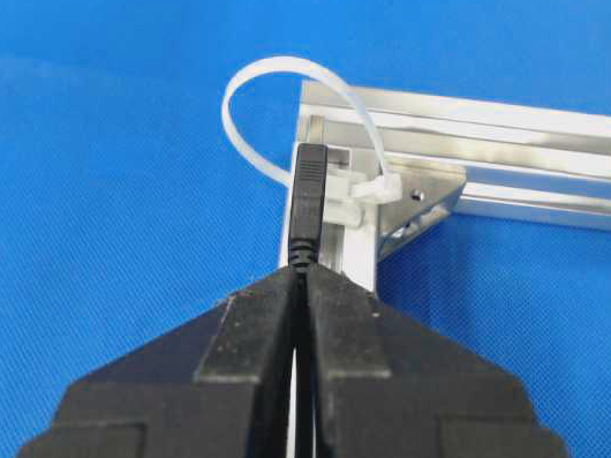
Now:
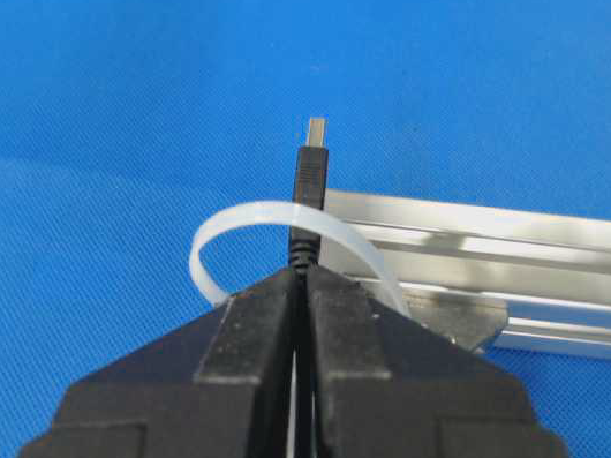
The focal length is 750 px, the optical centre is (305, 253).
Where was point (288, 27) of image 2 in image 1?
out of view
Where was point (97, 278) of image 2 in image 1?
[138, 158]
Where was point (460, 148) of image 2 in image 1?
[437, 63]
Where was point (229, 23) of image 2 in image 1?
out of view
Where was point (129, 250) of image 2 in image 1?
[164, 138]
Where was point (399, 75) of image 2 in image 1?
[387, 4]
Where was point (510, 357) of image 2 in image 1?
[471, 221]
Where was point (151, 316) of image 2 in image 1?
[183, 187]
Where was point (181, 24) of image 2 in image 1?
out of view
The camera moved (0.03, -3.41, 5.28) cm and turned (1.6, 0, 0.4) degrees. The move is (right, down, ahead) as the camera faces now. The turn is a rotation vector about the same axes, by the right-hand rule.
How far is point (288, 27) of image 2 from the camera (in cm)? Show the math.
In image 1: out of view, so can't triangulate
Depth ≈ 28.9 cm
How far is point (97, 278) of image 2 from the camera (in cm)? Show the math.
In image 1: (138, 158)
Lens distortion: small
Corrected for the turn = (138, 158) rotated by (-1.6, 0, -0.4) degrees = (138, 180)
Shift in y = 180 − 278 = -98 px
Pixels from centre = 180 − 253 = -73 px
Depth = (focal length × move down − pixels from centre × move ahead) / shift = (750 × (-3.41) − (-73) × 5.28) / (-98) = (-2557.5 − (-385.44)) / (-98) = -2172.06 / (-98) = 22.2 cm
